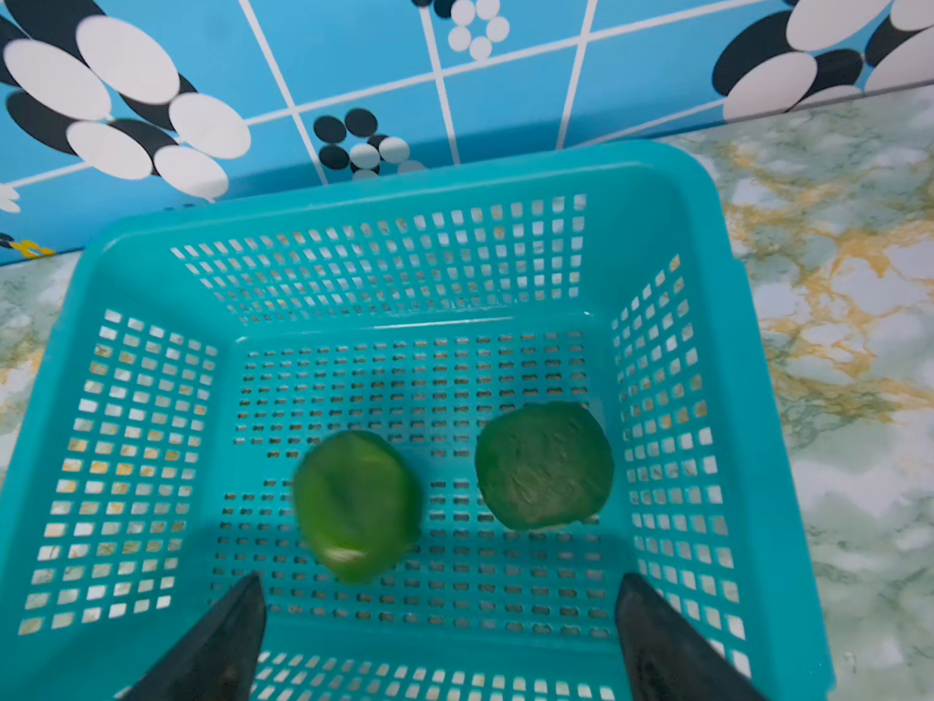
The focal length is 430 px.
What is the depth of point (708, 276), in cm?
17.5
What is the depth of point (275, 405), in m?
0.320
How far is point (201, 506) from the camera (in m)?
0.308
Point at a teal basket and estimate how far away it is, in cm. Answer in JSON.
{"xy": [399, 307], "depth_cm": 30.1}
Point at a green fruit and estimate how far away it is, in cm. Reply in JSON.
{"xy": [356, 487], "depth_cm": 23.2}
